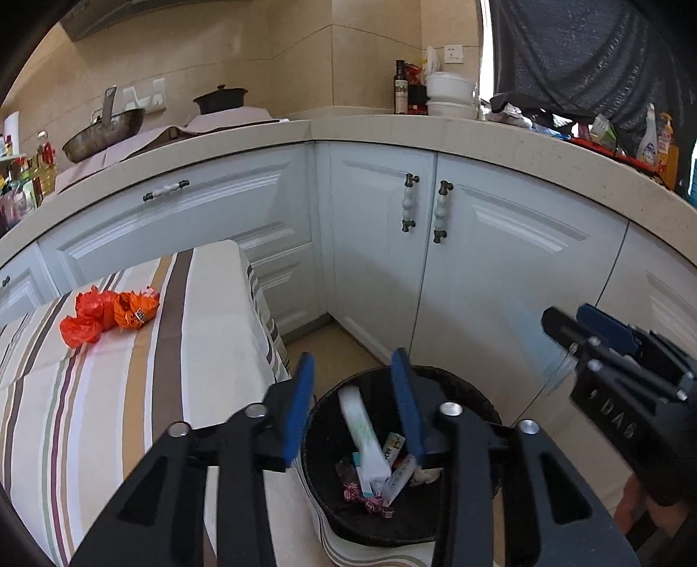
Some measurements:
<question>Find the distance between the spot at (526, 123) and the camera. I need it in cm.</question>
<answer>59 cm</answer>
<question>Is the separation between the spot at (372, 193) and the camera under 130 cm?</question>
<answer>Yes</answer>
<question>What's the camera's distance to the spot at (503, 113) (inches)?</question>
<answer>25 in</answer>
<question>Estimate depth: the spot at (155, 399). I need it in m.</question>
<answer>0.15 m</answer>
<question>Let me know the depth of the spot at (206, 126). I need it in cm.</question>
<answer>53 cm</answer>
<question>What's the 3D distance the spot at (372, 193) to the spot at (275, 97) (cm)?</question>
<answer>82 cm</answer>
